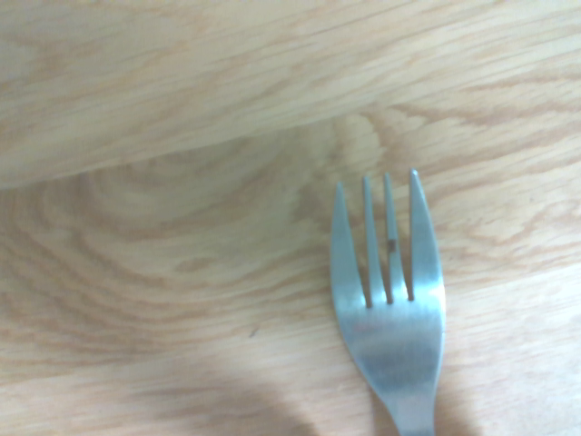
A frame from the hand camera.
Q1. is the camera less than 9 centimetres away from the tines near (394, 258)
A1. Nope.

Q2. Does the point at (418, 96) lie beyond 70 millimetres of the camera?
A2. Yep.

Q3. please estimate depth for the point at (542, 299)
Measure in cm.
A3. 14.3 centimetres, roughly.

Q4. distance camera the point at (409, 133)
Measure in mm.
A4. About 142 millimetres.

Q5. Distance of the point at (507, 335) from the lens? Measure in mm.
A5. Around 143 millimetres.

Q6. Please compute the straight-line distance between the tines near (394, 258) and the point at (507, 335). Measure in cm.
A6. I'd say 3.6 centimetres.

